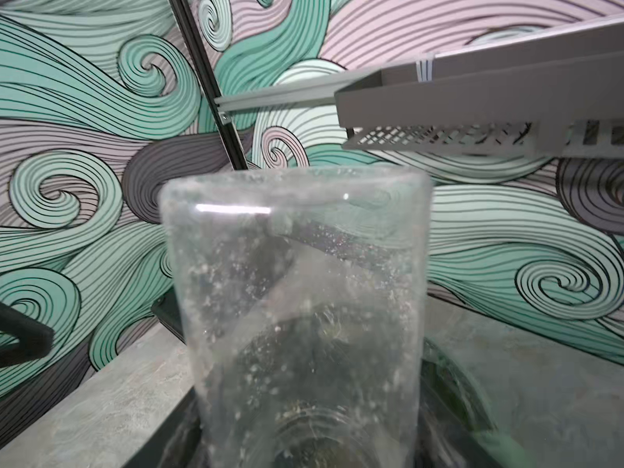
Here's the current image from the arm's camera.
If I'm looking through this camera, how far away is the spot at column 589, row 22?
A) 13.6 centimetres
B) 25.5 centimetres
B
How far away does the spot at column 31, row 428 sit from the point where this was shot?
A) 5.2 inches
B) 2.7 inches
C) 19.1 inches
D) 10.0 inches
C
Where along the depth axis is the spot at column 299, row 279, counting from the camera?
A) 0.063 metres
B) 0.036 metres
A
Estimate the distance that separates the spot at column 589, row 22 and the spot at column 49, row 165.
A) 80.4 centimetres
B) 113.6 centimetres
A
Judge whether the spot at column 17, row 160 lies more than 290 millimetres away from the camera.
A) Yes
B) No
A
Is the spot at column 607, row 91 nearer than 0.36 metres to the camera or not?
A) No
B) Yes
B
